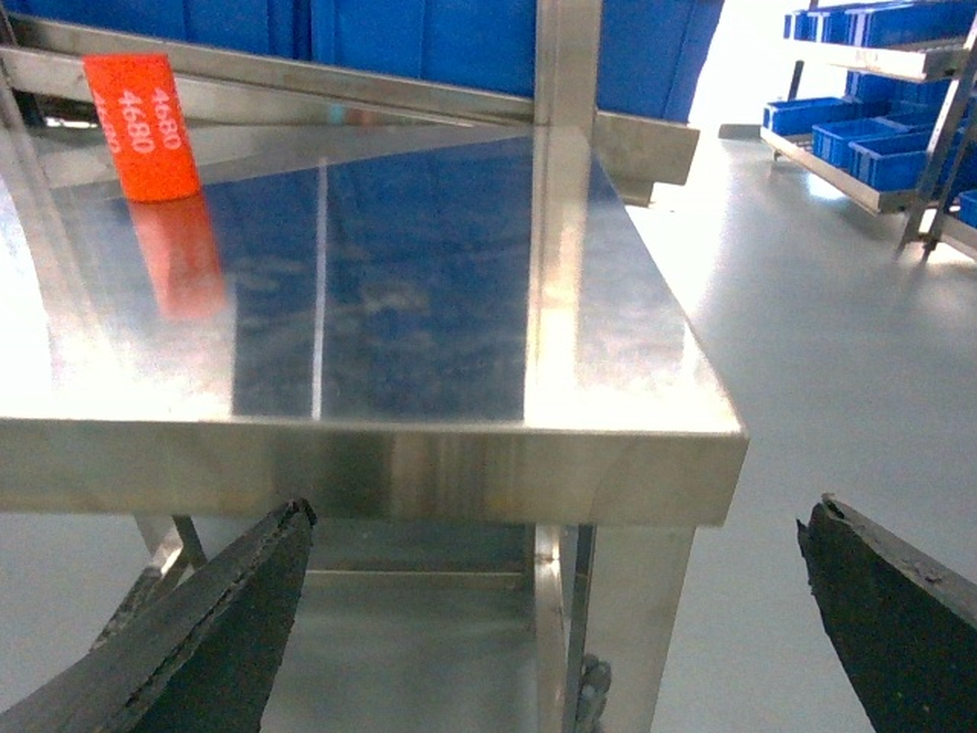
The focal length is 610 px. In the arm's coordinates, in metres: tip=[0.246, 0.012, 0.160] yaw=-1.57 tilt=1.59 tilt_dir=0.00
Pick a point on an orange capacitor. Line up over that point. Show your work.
Orange capacitor: at (133, 87)
Where the gripper would land: (540, 665)
Offset right in the picture ≈ -0.232 m
Offset up in the picture ≈ 0.321 m
Picture right, in the arm's axes = (cos(yaw), sin(yaw)) = (cos(-1.57), sin(-1.57)) = (0.001, -1.000)
Picture up, in the arm's axes = (-sin(yaw), cos(yaw)) = (1.000, 0.001)
Move = offset right · picture right + offset up · picture up = -0.232 · (0.001, -1.000) + 0.321 · (1.000, 0.001) = (0.321, 0.232) m
New position = tip + move = (0.246, 0.012) + (0.321, 0.232) = (0.567, 0.244) m
Distance to move = √(0.321² + 0.232²) = 0.396 m
Lined up before the move (within 0.02 m)? 0.396 ≥ 0.02, so no
